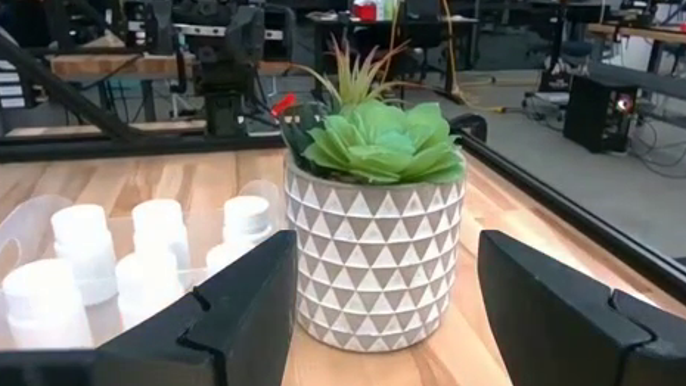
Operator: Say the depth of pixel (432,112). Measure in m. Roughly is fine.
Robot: Roughly 0.33 metres
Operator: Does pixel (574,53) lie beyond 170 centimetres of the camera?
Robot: Yes
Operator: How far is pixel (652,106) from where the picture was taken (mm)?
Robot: Roughly 3450 millimetres
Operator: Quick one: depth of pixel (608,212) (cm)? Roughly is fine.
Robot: Roughly 259 centimetres
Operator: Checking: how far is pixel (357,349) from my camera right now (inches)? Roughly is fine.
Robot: Roughly 14 inches
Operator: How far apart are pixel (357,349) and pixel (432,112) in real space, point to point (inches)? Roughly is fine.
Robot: Roughly 7 inches
